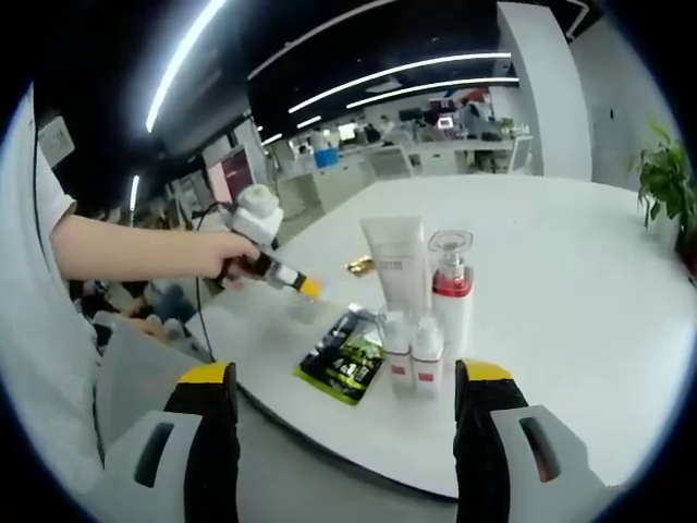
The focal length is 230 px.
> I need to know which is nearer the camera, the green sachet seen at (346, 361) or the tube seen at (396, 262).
tube
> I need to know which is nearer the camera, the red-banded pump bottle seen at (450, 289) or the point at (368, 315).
red-banded pump bottle seen at (450, 289)
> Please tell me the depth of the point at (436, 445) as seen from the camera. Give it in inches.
6.6
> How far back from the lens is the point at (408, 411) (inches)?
8.4
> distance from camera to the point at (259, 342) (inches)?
15.2
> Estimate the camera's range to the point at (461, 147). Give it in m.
2.074
